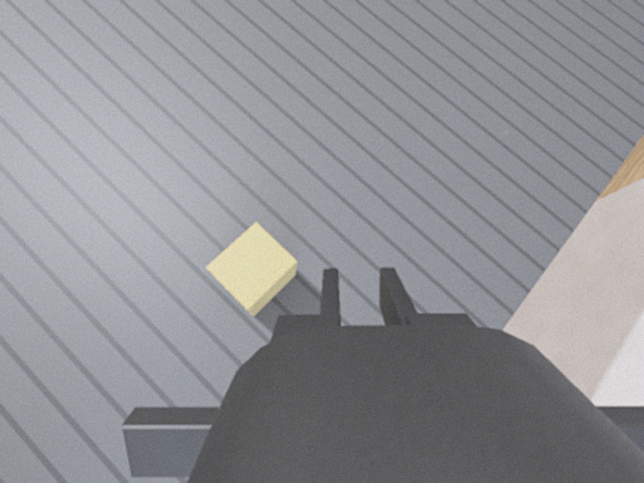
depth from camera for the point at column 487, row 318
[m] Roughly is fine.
0.30 m.
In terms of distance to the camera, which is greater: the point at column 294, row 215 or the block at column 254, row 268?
The point at column 294, row 215.
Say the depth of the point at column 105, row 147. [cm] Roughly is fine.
31 cm.
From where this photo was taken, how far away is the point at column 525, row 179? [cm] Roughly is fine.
34 cm.
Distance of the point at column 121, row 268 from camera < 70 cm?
Yes.
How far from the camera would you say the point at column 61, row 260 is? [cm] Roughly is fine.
28 cm.
